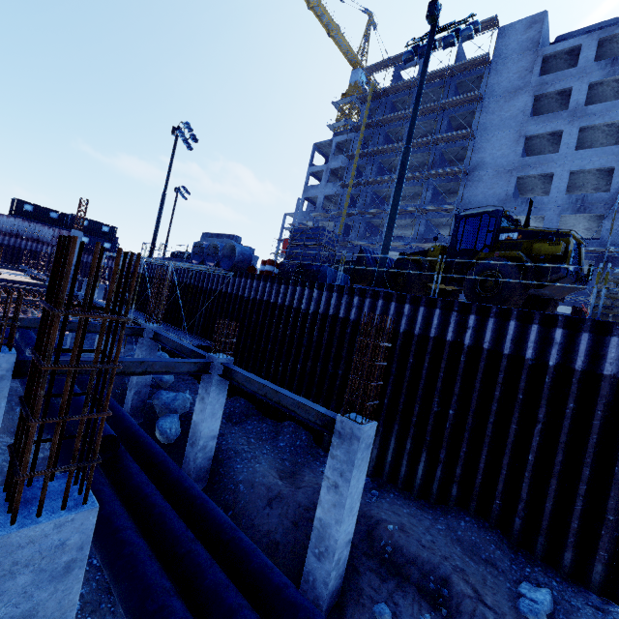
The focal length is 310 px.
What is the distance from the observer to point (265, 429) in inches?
499

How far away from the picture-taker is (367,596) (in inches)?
252

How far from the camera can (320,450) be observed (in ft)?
37.9

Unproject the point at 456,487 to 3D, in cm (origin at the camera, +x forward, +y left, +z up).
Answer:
(867, -413, -500)

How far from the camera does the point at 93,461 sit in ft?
8.29

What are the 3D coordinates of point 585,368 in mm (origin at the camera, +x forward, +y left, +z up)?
(7395, -6597, -1421)

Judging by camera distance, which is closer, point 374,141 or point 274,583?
point 274,583

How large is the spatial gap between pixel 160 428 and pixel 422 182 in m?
36.4

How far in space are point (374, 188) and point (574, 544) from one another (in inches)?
1544

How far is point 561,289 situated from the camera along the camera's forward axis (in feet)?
34.6

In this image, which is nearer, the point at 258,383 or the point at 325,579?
the point at 325,579

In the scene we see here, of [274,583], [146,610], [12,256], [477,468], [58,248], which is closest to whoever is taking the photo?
[58,248]

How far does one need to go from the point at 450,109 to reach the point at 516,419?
36.4 meters

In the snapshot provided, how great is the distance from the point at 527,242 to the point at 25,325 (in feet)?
56.0

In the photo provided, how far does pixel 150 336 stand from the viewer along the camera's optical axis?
41.1ft

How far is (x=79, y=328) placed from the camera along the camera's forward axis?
233 cm

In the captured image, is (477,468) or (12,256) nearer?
(477,468)

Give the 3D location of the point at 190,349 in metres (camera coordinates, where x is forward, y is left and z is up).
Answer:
(10.69, 4.12, -1.39)

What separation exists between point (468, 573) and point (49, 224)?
179 feet

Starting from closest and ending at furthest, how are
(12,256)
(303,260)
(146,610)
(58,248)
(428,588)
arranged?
(58,248)
(146,610)
(428,588)
(303,260)
(12,256)

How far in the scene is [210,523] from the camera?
6535 millimetres

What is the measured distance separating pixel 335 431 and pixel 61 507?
4679 mm

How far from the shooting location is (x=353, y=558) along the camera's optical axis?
7.16m
